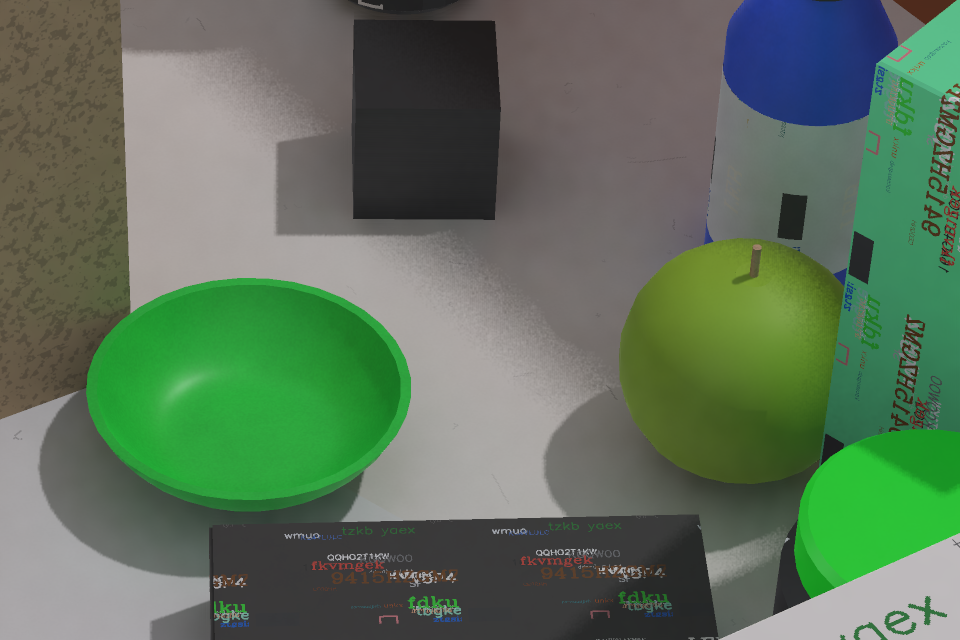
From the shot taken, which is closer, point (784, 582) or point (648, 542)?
point (784, 582)

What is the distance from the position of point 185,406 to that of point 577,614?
0.152 metres

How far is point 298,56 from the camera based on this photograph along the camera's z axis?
1.182 metres

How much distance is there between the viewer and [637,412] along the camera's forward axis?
1.023m

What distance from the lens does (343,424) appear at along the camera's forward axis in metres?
1.046

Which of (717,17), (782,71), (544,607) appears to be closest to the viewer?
(544,607)

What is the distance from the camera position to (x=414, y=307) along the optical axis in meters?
1.094

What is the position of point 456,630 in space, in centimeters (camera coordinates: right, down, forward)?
(-0.6, 8.2, 95.5)

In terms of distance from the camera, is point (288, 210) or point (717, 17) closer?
point (288, 210)

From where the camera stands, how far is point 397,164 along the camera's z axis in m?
1.109

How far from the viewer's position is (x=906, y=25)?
1.207m

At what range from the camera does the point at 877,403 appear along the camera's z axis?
932 mm

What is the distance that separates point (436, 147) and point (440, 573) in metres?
0.181

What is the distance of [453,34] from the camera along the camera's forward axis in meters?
1.122

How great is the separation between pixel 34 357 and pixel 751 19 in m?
0.228

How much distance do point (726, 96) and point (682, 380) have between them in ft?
0.337

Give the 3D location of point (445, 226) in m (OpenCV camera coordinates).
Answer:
(-0.011, -0.029, 1.122)
